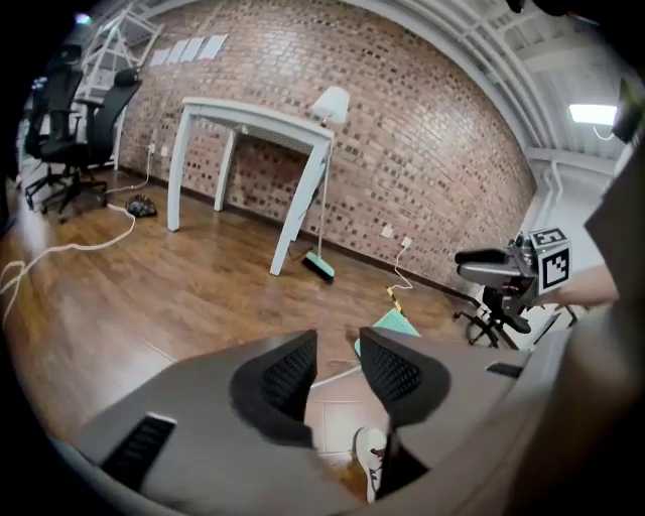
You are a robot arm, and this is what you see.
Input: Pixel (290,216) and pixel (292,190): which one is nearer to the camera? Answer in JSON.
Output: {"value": "pixel (290,216)"}
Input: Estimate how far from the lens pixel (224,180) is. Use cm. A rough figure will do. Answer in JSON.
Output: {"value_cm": 98}
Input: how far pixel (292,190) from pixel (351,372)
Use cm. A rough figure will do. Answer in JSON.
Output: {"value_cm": 121}
